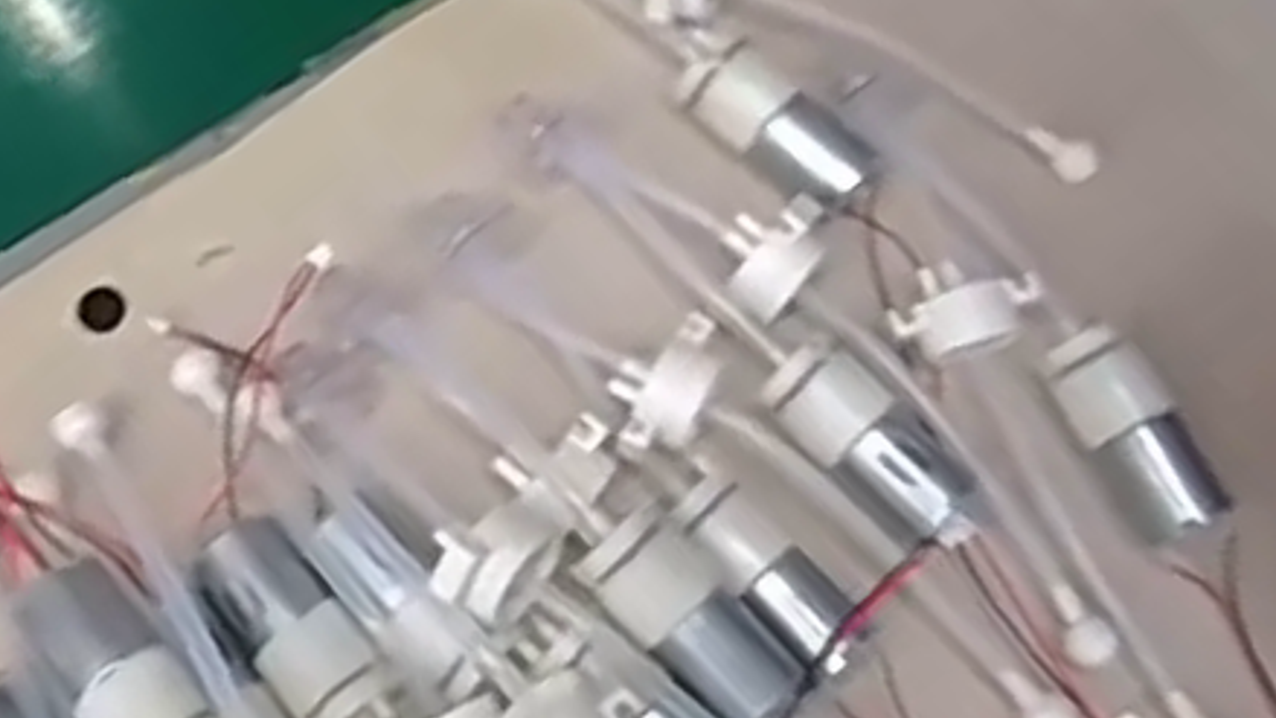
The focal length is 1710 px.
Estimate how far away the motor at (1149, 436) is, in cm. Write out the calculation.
Opposite edges: (1071, 334), (1198, 536)
True span ≈ 6.3 cm
Apparent span = √((1198 - 1071)² + (536 - 334)²) = 239 px
Distance from the camera = focal length × true span / apparent span = 1710 × 6.3 / 239 = 45.1 cm
